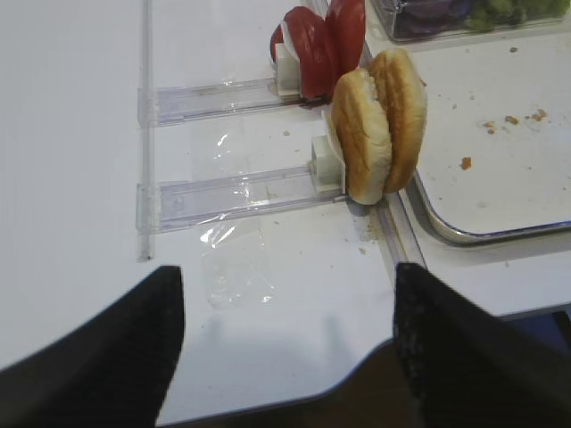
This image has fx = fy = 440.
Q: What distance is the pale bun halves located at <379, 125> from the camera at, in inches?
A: around 10 in
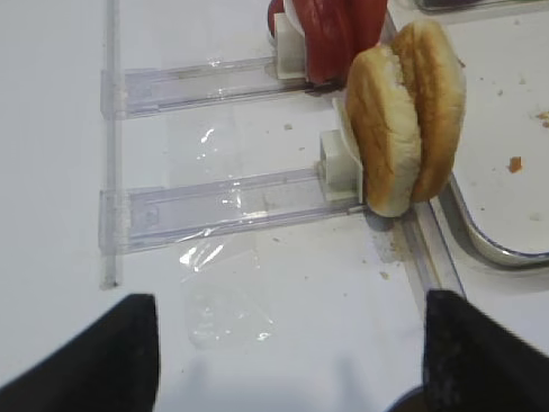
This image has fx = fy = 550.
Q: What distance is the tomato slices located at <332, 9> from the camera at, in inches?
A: around 13 in
